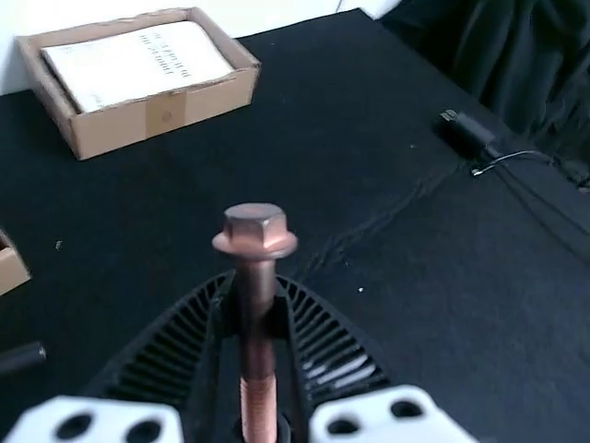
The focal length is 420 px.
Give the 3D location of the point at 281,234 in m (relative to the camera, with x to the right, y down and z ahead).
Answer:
(-0.001, 0.005, 0.112)

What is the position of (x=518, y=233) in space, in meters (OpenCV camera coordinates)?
(0.229, 0.018, 0.416)

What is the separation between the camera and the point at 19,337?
10.19 inches

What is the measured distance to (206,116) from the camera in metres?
0.388

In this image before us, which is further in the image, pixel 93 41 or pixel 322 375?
pixel 93 41

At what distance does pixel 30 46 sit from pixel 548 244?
0.498m

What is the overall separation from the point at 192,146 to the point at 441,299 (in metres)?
0.251

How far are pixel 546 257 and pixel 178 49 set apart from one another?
1.308ft

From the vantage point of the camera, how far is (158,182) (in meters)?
0.342

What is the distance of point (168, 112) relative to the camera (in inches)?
14.01

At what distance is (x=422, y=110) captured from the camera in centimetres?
47.8

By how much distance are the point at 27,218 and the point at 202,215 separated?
0.402ft

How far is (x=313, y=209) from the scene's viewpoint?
1.209ft

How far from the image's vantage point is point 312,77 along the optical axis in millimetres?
459

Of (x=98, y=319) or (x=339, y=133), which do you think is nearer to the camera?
(x=98, y=319)

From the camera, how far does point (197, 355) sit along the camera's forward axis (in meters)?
0.090

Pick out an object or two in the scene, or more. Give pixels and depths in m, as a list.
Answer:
- copper hex-head bolt (255,242): 0.107 m
